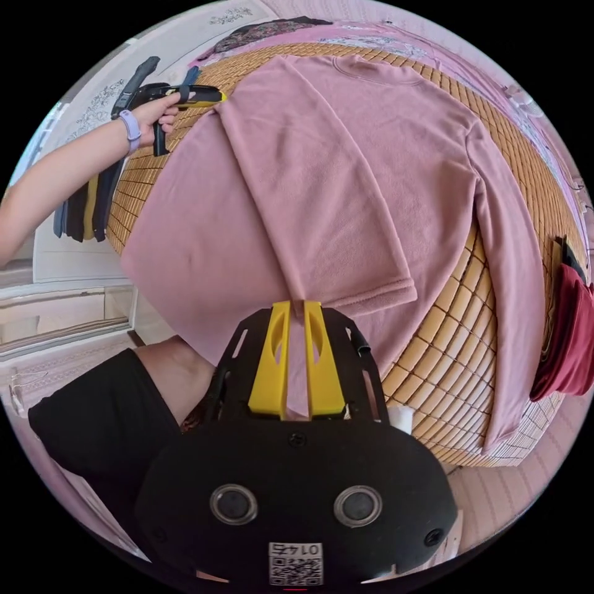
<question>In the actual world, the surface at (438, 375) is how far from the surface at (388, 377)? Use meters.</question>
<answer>around 0.075 meters</answer>
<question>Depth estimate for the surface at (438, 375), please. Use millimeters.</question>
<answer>around 180 millimeters</answer>
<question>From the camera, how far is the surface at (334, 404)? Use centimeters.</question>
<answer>around 5.9 centimeters</answer>
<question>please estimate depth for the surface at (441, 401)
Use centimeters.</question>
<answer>around 18.2 centimeters</answer>
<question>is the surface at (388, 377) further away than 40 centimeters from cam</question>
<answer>nope</answer>
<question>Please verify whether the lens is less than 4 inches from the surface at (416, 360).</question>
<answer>nope</answer>
